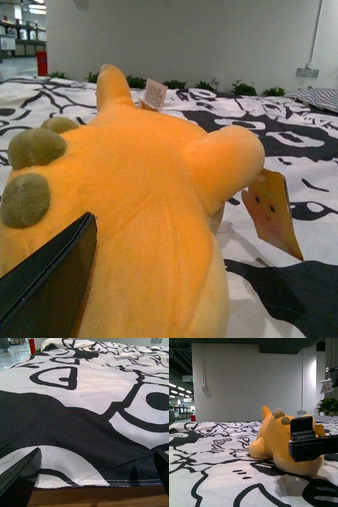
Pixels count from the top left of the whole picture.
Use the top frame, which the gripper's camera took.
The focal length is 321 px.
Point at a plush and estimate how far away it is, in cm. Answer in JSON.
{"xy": [126, 214], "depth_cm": 12.3}
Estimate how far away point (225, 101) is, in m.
1.069
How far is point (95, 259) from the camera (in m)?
0.105
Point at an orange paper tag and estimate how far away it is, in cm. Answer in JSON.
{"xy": [271, 214], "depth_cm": 23.7}
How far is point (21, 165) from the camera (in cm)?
12.5
